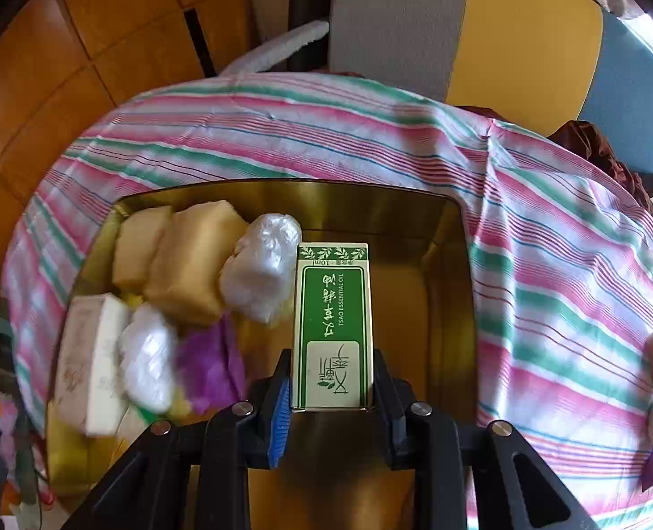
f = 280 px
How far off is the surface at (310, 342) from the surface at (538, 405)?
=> approx. 17.4 centimetres
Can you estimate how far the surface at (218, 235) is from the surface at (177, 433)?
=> approx. 12.8 centimetres
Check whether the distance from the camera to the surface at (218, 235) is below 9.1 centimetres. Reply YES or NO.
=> NO
